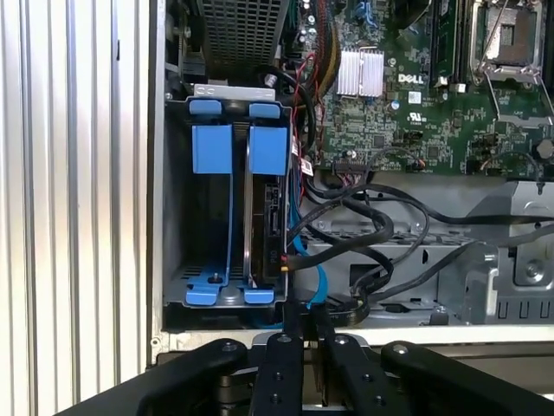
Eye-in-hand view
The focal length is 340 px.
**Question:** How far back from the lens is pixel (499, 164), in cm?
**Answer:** 35.4 cm

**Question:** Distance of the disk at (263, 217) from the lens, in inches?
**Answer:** 7.8 in

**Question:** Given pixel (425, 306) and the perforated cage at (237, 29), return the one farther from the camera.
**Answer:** pixel (425, 306)

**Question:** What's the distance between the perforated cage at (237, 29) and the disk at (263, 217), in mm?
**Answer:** 127 mm

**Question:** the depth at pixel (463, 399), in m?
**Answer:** 0.080 m

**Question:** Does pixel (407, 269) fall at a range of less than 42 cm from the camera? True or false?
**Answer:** true

